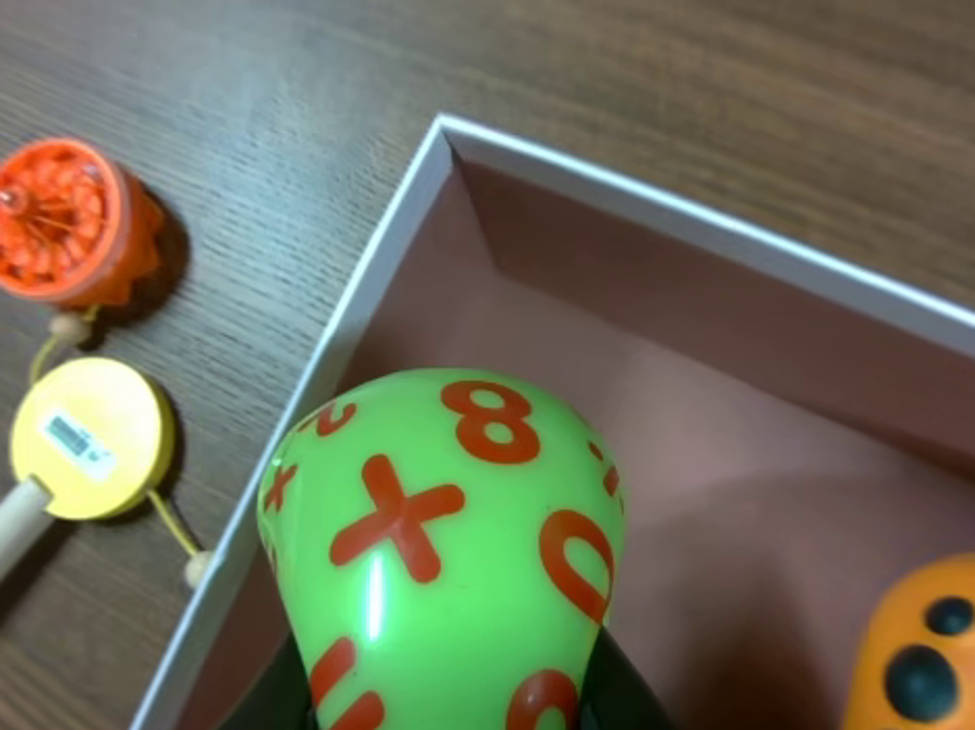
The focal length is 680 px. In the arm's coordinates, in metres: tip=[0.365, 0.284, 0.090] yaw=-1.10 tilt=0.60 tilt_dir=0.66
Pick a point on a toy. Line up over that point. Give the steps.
Toy: at (439, 498)
Where the gripper would land: (462, 619)
Error right in the image ~ 0.000 m
Error up in the image ~ 0.017 m
Image right, in the arm's axes = (cos(yaw), sin(yaw)) = (cos(-1.10), sin(-1.10)) = (0.454, -0.891)
Image up, in the arm's axes = (-sin(yaw), cos(yaw)) = (0.891, 0.454)
Move = error right * image right + error up * image up = 0.000 * (0.454, -0.891) + 0.017 * (0.891, 0.454) = (0.015, 0.008) m
Goal = tip + move = (0.365, 0.284) + (0.015, 0.008) = (0.380, 0.292) m
Length of the move = sqrt(0.015**2 + 0.008**2) = 0.017 m
Lined up already (within 0.02 m)? 0.017 < 0.02, so yes
